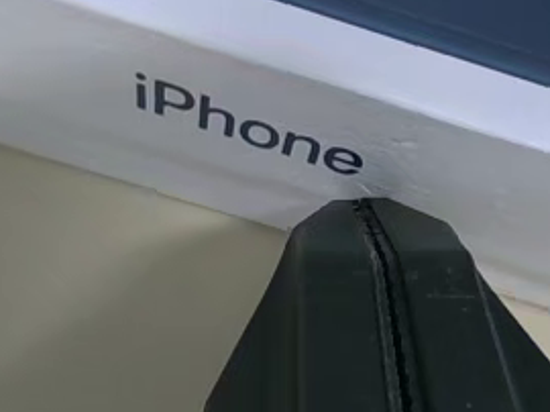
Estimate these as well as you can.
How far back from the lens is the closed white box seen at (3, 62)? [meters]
0.092 m

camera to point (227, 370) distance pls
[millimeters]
75 mm

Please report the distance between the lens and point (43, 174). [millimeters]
112 mm

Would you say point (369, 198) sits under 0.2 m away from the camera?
yes

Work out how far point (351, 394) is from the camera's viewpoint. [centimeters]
6.3 cm

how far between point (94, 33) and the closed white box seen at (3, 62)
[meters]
0.016 m

